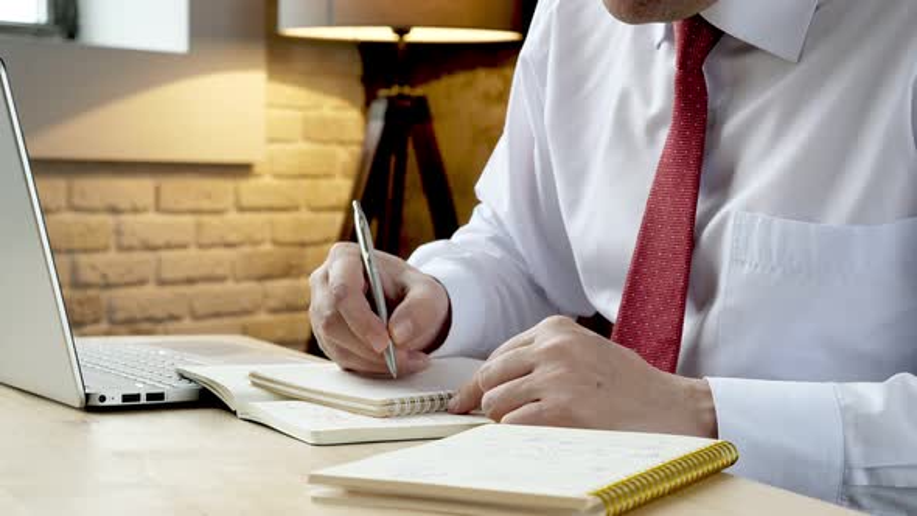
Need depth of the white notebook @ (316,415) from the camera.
1.24 m
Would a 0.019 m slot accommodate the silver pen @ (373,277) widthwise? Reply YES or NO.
YES
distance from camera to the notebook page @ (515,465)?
1.03 m
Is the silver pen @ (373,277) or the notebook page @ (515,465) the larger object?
The notebook page
